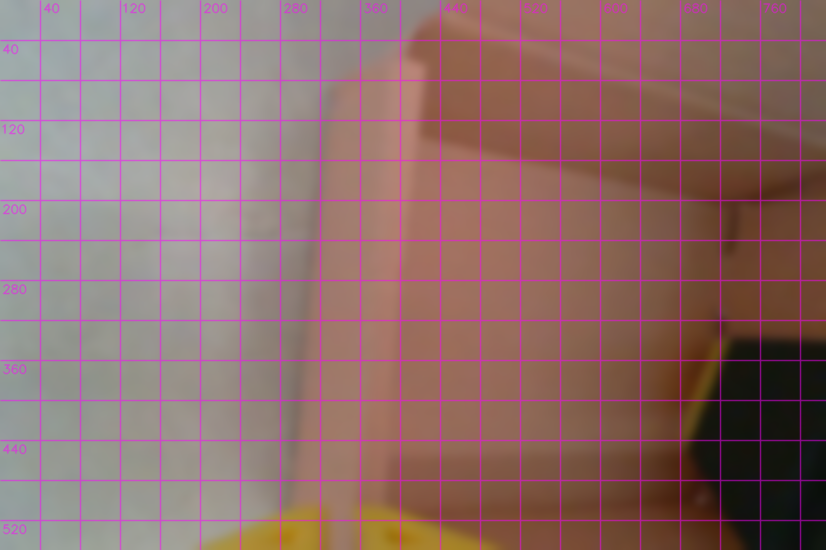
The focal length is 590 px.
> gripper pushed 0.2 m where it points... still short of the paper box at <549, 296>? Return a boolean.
False
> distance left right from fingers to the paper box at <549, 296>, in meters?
0.05 m right
